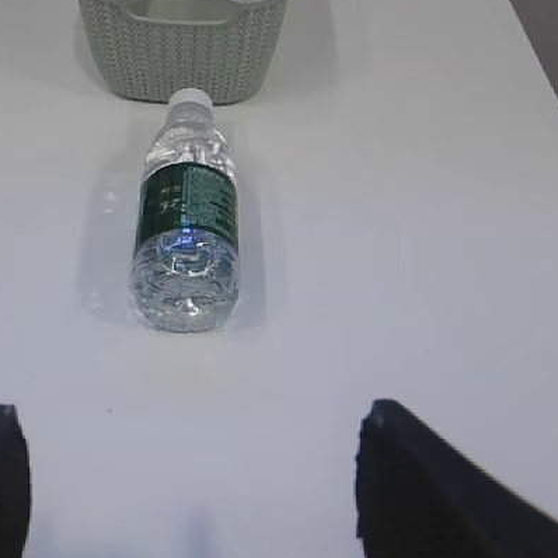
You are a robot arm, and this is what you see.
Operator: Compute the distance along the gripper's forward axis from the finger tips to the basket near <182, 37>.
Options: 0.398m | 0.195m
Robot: 0.398m
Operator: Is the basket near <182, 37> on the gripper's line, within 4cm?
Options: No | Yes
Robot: Yes
